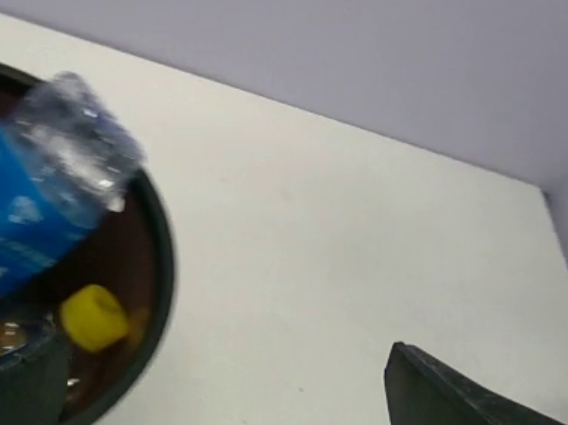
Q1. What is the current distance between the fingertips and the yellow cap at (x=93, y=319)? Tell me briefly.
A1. The yellow cap at (x=93, y=319) is 0.164 meters away.

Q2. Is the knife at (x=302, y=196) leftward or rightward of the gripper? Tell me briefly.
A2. I can't answer that: there isn't a knife in the photo.

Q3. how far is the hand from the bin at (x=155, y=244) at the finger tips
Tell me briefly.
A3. Around 0.168 meters to the bin at (x=155, y=244).

